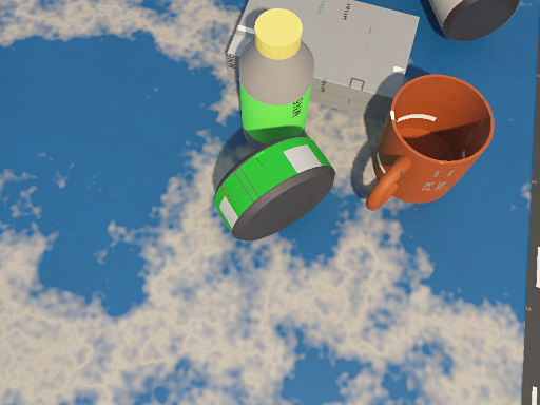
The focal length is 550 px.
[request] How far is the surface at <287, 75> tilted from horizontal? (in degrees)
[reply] 61°
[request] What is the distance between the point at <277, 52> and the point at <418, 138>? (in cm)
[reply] 16 cm
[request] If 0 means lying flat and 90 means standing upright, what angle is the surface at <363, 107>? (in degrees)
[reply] 90°
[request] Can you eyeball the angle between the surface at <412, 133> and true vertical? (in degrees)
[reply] 88°
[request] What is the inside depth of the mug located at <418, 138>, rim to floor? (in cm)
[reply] 7 cm
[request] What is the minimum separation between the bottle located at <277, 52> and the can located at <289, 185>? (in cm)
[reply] 2 cm
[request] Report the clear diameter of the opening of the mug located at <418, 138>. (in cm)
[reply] 7 cm
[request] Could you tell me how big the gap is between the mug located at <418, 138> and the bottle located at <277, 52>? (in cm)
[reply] 6 cm
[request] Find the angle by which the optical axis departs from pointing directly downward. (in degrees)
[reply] 22°
